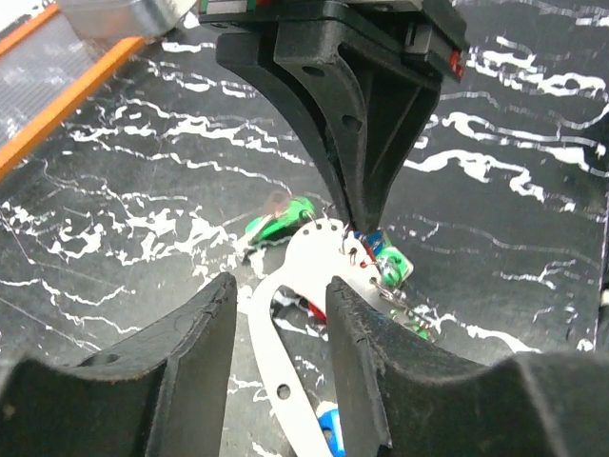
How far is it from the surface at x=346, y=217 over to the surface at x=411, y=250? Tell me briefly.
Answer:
About 6.7cm apart.
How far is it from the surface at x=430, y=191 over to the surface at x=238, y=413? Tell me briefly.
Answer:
About 18.4cm apart.
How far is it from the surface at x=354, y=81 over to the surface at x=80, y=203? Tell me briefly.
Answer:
About 27.1cm apart.
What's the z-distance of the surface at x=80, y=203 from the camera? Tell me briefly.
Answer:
Around 32.0cm.
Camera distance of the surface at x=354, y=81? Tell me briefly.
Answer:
That's 13.5cm.
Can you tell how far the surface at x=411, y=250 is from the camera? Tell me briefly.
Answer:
Depth: 25.7cm.
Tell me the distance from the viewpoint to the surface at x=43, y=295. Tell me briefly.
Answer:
It's about 27.4cm away.
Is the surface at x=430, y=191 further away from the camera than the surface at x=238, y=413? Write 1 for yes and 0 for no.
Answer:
1
